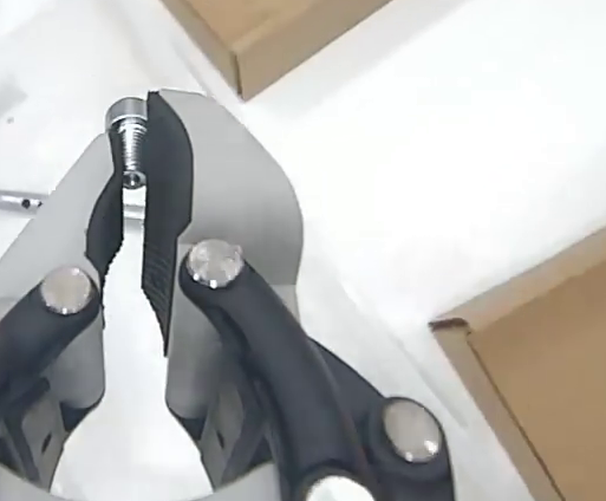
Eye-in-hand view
1. Now determine: pixel column 230, row 176 or pixel column 98, row 436, which is farther from the camera? Answer in a sentence.
Between pixel column 98, row 436 and pixel column 230, row 176, the one that lies farther from the camera is pixel column 98, row 436.
2. Check whether the distance from the camera to pixel column 372, row 479 is below 42 mm.
no
3. farther from camera: pixel column 303, row 284 or pixel column 415, row 459? Answer in a sentence.
Of pixel column 303, row 284 and pixel column 415, row 459, the camera is farther from pixel column 303, row 284.
4. What distance is pixel column 442, row 64 from the camera at? Answer in a sentence.
Seen from the camera, pixel column 442, row 64 lies at a depth of 361 mm.
